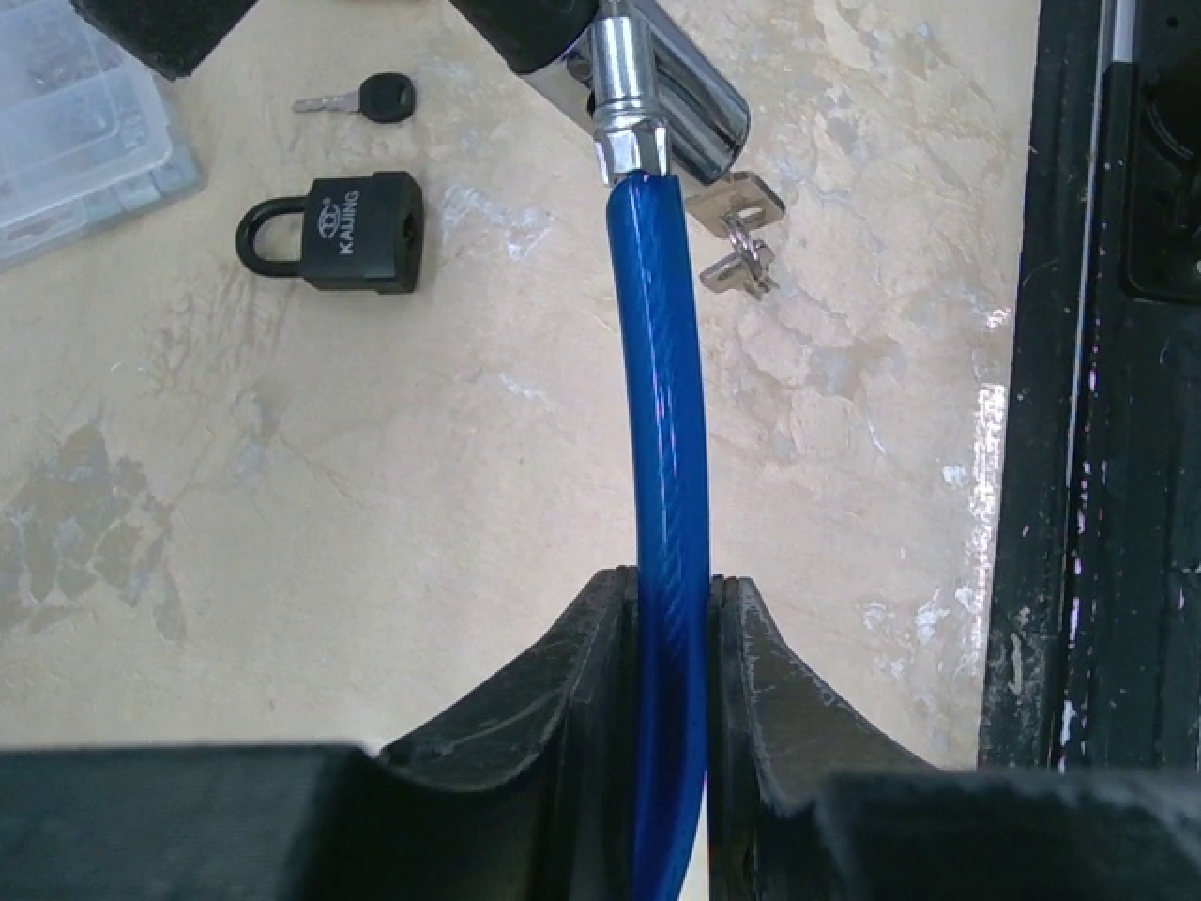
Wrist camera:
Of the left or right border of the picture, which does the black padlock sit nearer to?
left
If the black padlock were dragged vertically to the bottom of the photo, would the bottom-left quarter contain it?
yes
